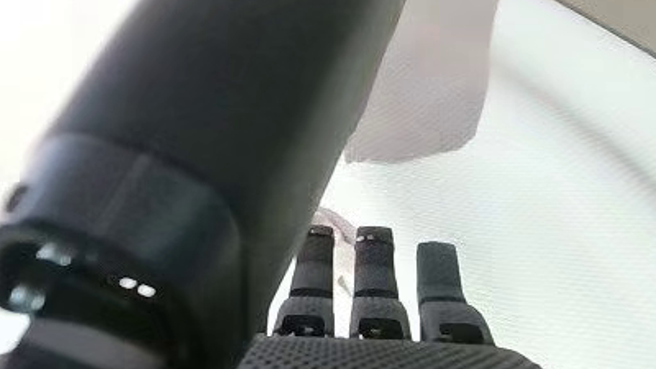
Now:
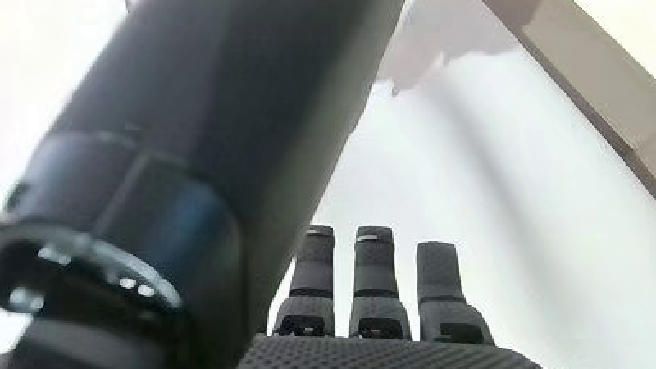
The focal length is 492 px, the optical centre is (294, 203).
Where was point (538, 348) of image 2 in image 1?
out of view
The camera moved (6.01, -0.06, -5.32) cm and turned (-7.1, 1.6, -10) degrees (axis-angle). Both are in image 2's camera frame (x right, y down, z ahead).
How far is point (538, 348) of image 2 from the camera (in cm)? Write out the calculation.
In image 1: out of view, so can't triangulate
Depth by eye ≈ 32.1 cm
